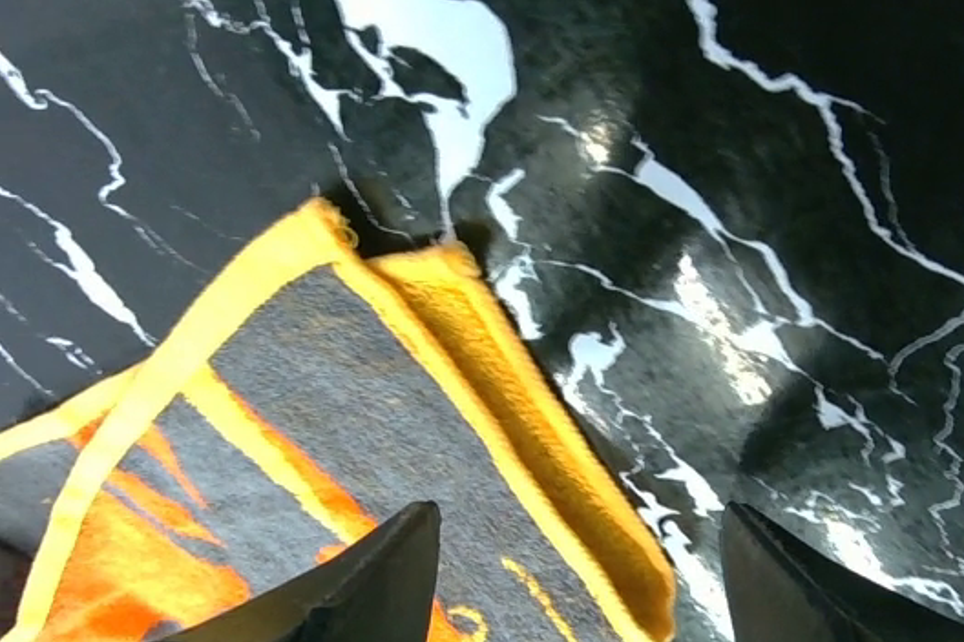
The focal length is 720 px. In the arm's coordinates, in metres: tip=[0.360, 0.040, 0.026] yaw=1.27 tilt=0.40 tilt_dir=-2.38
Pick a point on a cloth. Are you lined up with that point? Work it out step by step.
Cloth: pixel (333, 387)
Going straight down, the gripper lands at: (605, 462)
Error right in the picture ~ -0.067 m
Error up in the picture ~ 0.009 m
Picture right, in the arm's axes = (cos(yaw), sin(yaw)) = (cos(1.27), sin(1.27)) = (0.296, 0.955)
Picture up, in the arm's axes = (-sin(yaw), cos(yaw)) = (-0.955, 0.296)
Move = error right * picture right + error up * picture up = -0.067 * (0.296, 0.955) + 0.009 * (-0.955, 0.296) = (-0.028, -0.061) m
New position = tip + move = (0.360, 0.040) + (-0.028, -0.061) = (0.332, -0.021) m
Distance to move = sqrt((-0.028)**2 + (-0.061)**2) = 0.067 m
Lined up (within 0.02 m)? 0.067 >= 0.02, so no
